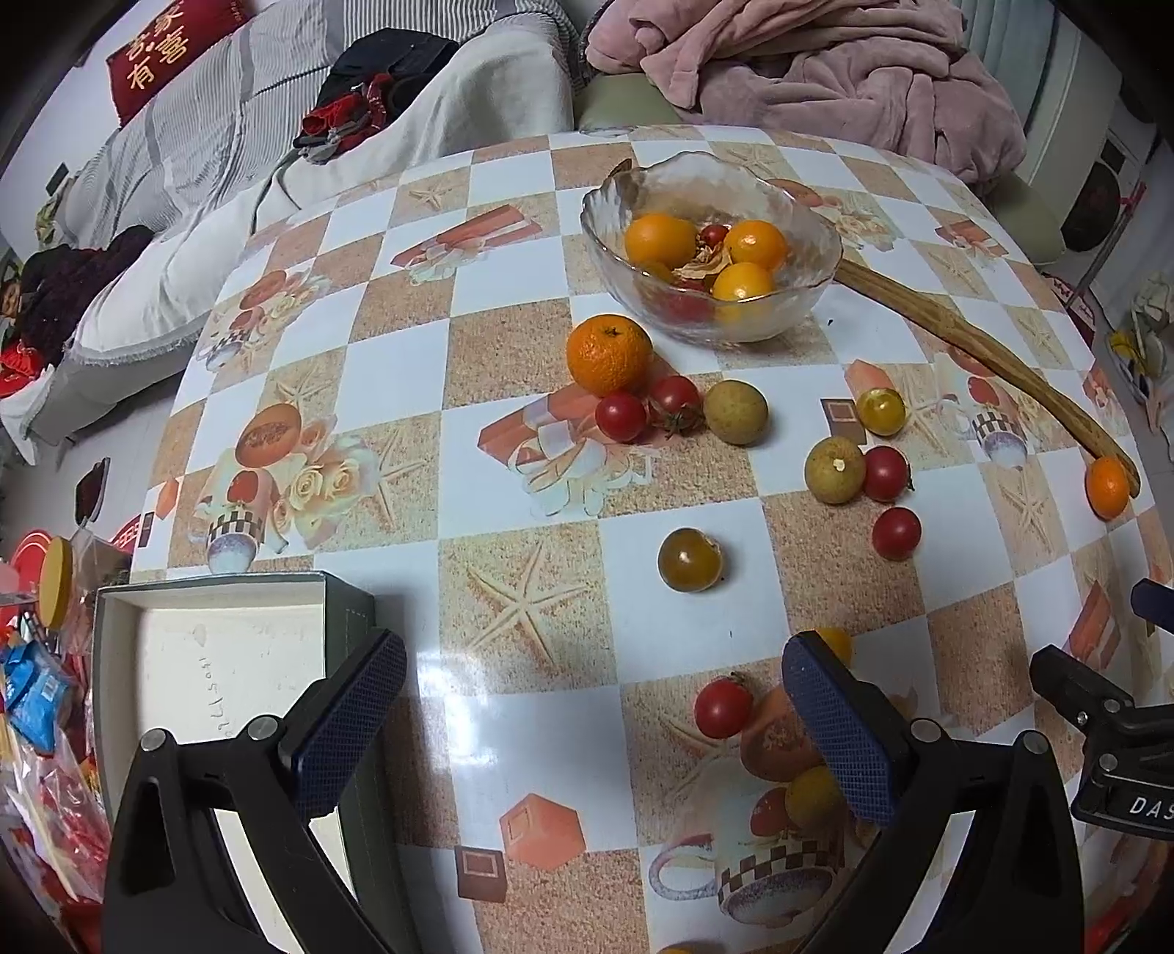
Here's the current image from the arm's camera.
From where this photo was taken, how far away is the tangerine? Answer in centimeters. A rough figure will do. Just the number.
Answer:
17
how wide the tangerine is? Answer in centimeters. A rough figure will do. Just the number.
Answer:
4
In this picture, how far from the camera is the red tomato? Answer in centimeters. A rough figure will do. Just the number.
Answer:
13
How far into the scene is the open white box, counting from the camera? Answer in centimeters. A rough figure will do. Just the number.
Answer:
16
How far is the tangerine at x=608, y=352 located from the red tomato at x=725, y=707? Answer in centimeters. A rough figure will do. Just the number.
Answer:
14
